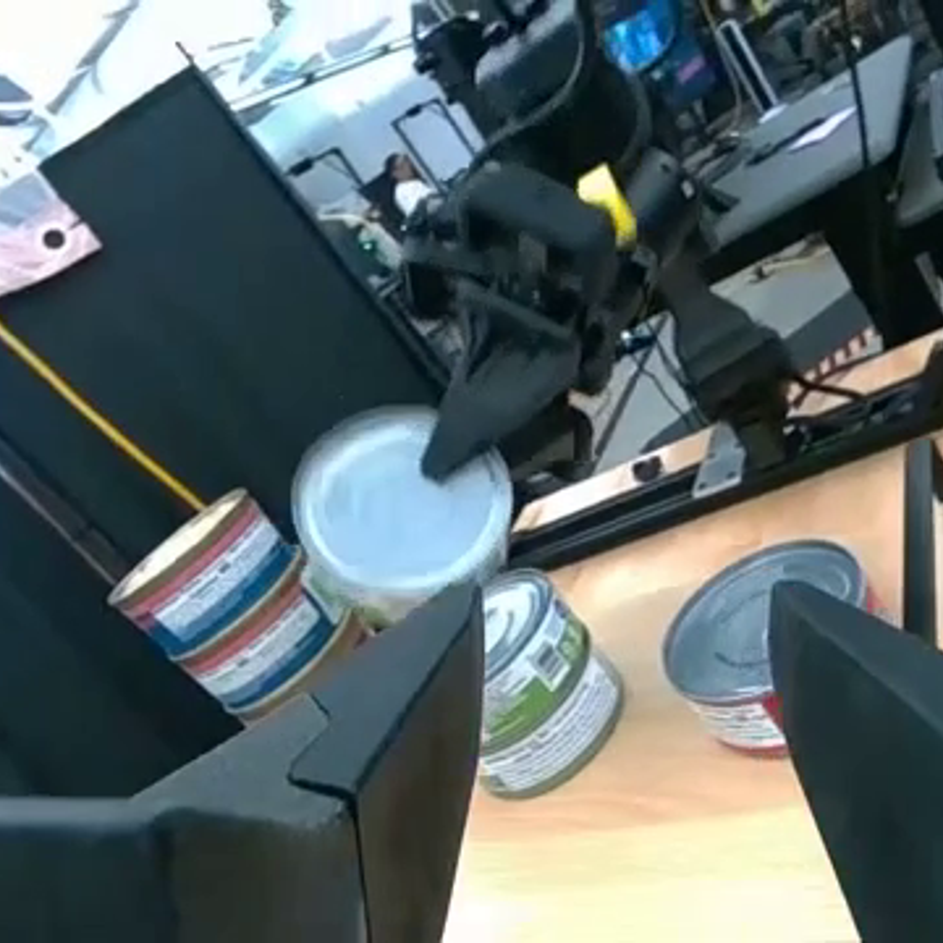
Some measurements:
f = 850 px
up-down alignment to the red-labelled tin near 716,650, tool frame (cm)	down: 13
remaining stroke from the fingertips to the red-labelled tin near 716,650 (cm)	20
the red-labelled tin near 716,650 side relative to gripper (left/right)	right
